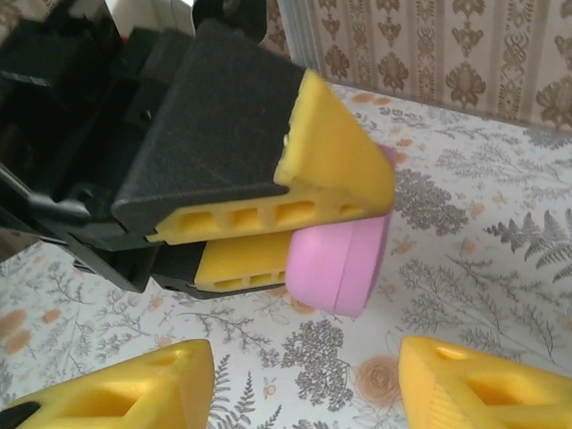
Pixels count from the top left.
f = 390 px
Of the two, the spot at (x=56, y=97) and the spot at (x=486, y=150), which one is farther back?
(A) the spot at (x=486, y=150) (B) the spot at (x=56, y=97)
A

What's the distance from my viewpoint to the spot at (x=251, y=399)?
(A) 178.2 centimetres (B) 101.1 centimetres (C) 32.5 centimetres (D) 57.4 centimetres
C

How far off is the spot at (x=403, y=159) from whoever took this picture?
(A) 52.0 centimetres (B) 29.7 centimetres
A

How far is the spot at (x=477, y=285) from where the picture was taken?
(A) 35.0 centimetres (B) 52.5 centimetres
A

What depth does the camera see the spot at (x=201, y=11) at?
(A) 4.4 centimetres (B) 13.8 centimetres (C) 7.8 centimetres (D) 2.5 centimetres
B

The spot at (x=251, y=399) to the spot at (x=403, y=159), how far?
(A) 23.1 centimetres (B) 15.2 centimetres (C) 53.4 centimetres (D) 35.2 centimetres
D

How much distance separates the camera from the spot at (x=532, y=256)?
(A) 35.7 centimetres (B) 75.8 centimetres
A

